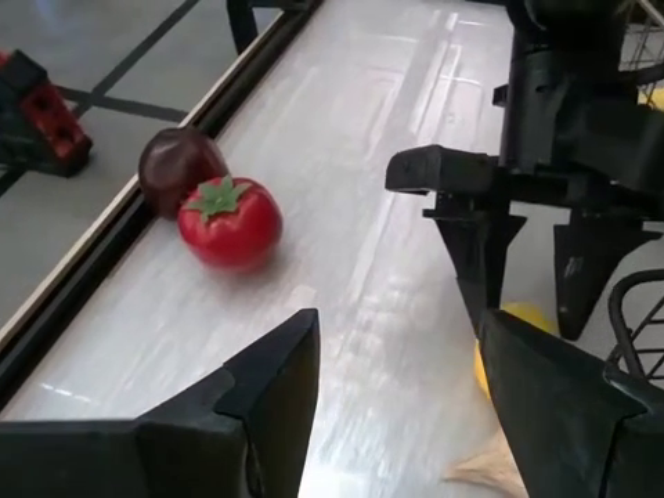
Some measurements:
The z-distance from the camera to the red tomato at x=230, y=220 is 297 mm.
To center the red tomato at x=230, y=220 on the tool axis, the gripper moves 96 mm left and 25 mm down.
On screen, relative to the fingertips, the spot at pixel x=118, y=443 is lower.
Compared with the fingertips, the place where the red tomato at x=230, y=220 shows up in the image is higher.
